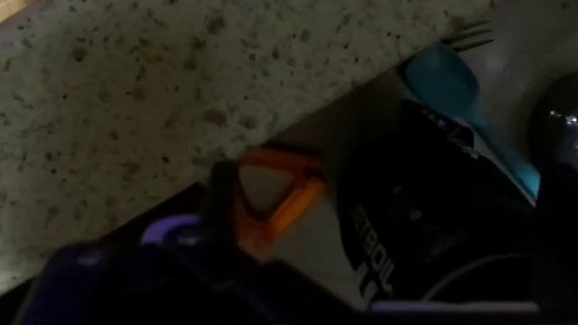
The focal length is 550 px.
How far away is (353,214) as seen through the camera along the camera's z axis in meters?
0.344

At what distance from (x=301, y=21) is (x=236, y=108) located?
0.044 meters

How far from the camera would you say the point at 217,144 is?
0.229 m

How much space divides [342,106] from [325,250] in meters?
0.115

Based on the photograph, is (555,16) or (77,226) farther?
(555,16)

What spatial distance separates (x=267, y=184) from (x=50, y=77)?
21.9 cm

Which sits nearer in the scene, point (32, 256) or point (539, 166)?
point (32, 256)

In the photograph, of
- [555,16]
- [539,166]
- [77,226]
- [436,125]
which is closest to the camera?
[77,226]

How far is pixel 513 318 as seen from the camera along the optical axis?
9.7 cm

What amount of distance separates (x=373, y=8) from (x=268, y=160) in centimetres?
18.9

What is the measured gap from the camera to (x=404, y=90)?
39.7 centimetres

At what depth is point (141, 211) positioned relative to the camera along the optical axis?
0.768ft

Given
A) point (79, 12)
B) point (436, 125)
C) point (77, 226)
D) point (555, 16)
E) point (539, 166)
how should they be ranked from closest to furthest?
point (79, 12)
point (77, 226)
point (436, 125)
point (555, 16)
point (539, 166)

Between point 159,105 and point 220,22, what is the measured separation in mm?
41

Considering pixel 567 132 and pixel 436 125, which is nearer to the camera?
pixel 436 125

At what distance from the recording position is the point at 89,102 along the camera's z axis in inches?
8.54

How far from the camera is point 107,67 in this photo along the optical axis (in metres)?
0.213

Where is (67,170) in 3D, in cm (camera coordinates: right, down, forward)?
(-9.0, 0.3, 22.5)

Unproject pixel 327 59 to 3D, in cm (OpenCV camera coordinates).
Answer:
(1.5, -4.2, 22.2)

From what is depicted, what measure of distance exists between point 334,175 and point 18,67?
252 mm

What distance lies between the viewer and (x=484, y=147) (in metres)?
0.416

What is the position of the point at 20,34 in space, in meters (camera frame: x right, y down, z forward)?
(-0.103, -0.049, 0.207)

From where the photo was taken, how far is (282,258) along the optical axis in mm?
433
